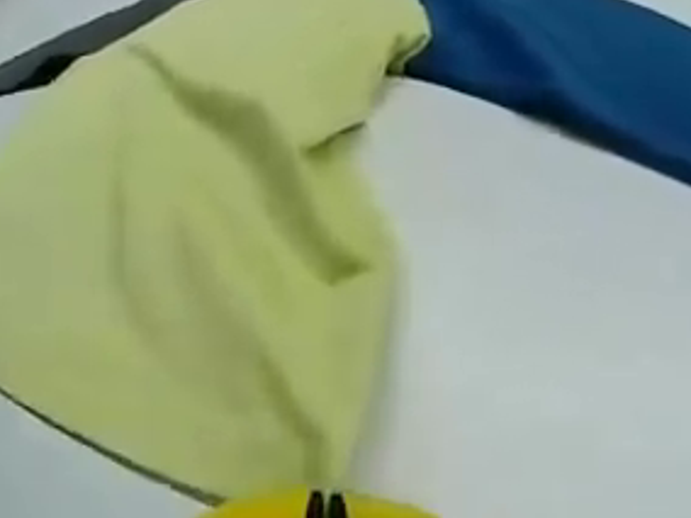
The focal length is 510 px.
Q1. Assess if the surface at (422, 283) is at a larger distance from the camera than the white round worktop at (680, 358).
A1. yes

